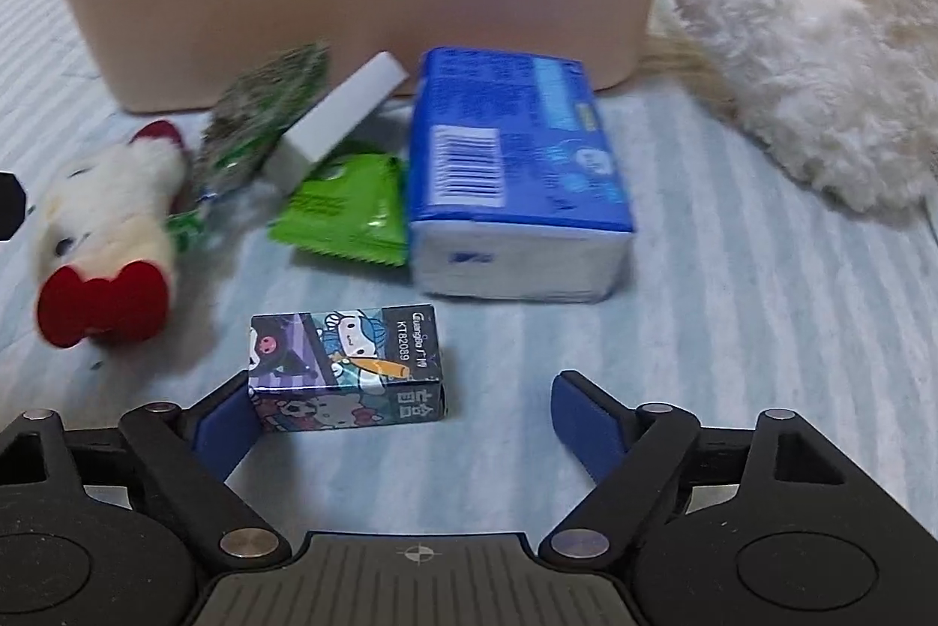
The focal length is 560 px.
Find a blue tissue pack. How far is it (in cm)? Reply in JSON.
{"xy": [510, 183], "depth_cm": 16.2}
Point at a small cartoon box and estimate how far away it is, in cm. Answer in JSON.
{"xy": [346, 371], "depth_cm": 12.5}
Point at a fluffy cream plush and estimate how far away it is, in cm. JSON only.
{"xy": [834, 46], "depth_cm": 17.0}
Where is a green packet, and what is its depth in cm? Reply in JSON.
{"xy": [346, 212], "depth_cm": 18.7}
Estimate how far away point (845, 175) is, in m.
0.19
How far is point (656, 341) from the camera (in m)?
0.17
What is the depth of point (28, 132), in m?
0.26
